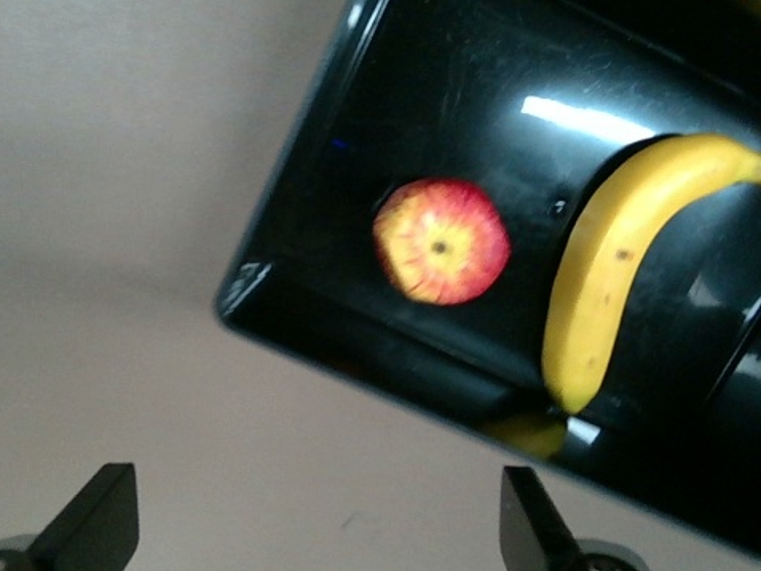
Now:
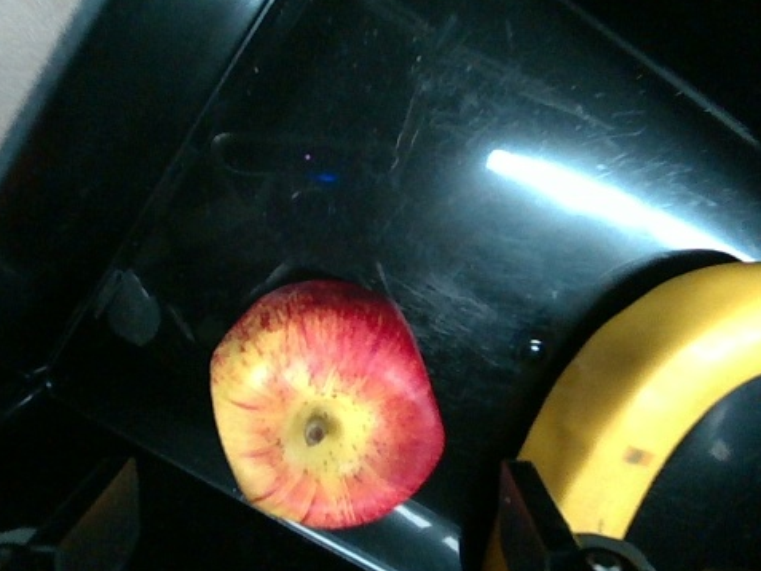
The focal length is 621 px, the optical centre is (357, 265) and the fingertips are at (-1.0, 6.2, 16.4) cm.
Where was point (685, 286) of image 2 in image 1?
[643, 155]
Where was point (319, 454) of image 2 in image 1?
[443, 259]
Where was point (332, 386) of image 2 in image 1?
[446, 222]
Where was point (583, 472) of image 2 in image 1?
[592, 269]
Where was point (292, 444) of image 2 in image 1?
[429, 254]
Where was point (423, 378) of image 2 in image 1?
[493, 214]
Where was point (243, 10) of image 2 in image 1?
[364, 31]
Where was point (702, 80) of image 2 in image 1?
[641, 29]
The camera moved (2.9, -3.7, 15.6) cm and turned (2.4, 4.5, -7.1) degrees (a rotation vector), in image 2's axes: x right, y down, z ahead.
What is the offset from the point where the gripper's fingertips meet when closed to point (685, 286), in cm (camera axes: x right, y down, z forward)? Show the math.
Match in image 1: (643, 155)
Lens distortion: small
With the camera's turn undone = (643, 155) rotated by (-2.4, -4.5, 7.1) degrees = (594, 217)
Shift in x = 594 − 685 = -91 px
Pixels from centre = 594 − 357 = 237 px
Depth = (focal length × move right − pixels from centre × move ahead) ÷ shift = (621 × 2.9 − 237 × 15.6) ÷ (-91) = (1800.9 − 3697.2) ÷ (-91) = -1896.3 ÷ (-91) = 20.8 cm
Right of the camera = (x − centre x) × depth ÷ focal length = (685 − 357) × 20.8 ÷ 621 = 11.0 cm
Down from the camera = (y − centre y) × depth ÷ focal length = (286 − 265) × 20.8 ÷ 621 = 0.7 cm
From the fingertips = (right, down, depth) − fingertips = (11.0, 0.7, 20.8) − (-1.0, 6.2, 16.4) = (12.0, -5.5, 4.4) cm
Would the fingertips close on that exact spot? no
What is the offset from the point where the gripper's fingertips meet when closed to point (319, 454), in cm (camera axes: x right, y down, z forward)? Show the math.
Match in image 1: (443, 259)
Lens distortion: small
With the camera's turn undone = (443, 259) rotated by (-2.4, -4.5, 7.1) degrees = (392, 293)
Shift in y = 293 − 454 = -161 px
Pixels from centre = 293 − 265 = 28 px
Depth = (focal length × move down − pixels from centre × move ahead) ÷ shift = (621 × (-3.7) − 28 × 15.6) ÷ (-161) = (-2297.7 − 436.8) ÷ (-161) = -2734.5 ÷ (-161) = 17.0 cm
Right of the camera = (x − centre x) × depth ÷ focal length = (319 − 357) × 17.0 ÷ 621 = -1.0 cm
Down from the camera = (y − centre y) × depth ÷ focal length = (454 − 265) × 17.0 ÷ 621 = 5.2 cm
From the fingertips = (right, down, depth) − fingertips = (-1.0, 5.2, 17.0) − (-1.0, 6.2, 16.4) = (0.0, -1.0, 0.6) cm
Would the fingertips close on that exact spot? maybe
